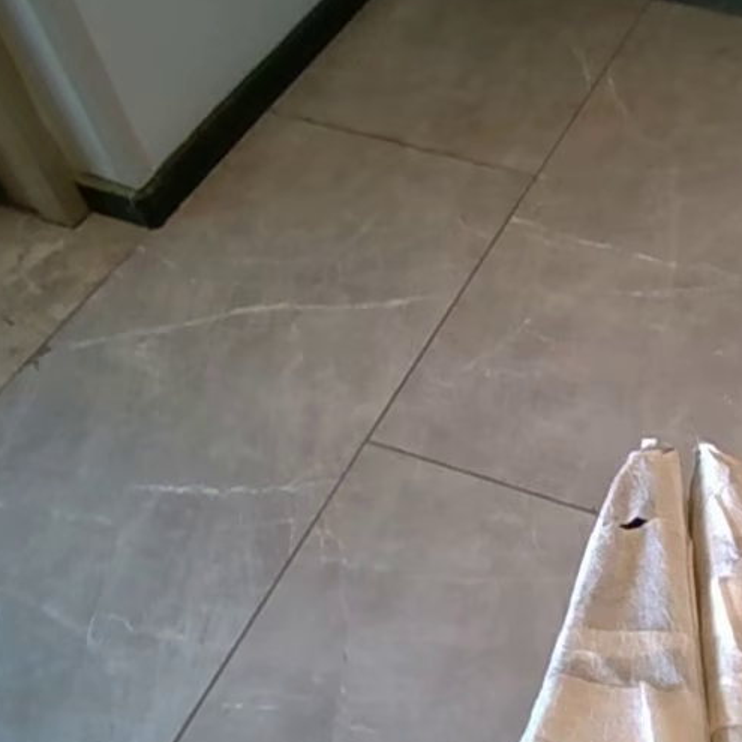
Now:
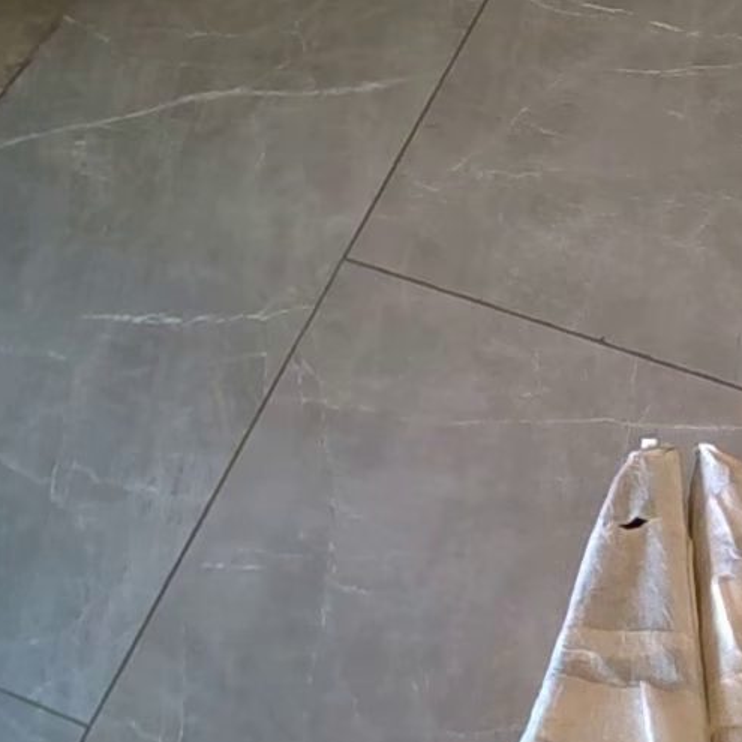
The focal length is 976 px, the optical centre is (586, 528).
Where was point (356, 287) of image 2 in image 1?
[376, 464]
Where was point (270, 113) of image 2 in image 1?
[308, 323]
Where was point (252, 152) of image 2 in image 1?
[290, 353]
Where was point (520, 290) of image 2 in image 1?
[521, 467]
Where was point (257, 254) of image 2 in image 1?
[289, 436]
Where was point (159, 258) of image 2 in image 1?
[203, 439]
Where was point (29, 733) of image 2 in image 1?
out of view
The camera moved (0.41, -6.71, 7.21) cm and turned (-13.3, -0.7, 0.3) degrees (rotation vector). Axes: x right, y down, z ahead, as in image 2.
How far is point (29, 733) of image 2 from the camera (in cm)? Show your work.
Same point in image 1: out of view, so can't triangulate
Estimated depth ≈ 68.7 cm
